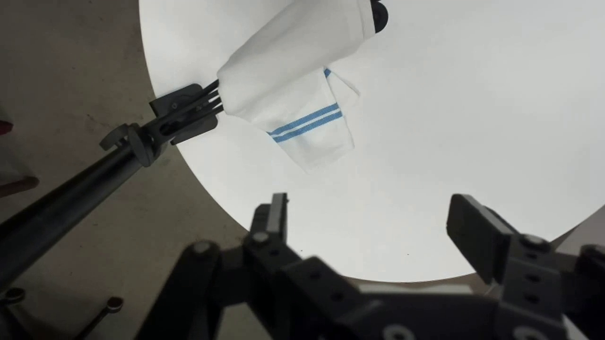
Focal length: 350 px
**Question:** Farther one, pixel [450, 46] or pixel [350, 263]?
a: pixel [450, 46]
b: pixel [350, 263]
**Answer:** b: pixel [350, 263]

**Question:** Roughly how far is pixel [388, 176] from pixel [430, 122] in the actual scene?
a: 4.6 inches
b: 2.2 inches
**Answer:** a: 4.6 inches

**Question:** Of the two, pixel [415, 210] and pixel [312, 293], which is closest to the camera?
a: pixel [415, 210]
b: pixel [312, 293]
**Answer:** b: pixel [312, 293]

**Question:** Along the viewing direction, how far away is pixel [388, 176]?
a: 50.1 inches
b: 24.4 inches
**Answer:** b: 24.4 inches

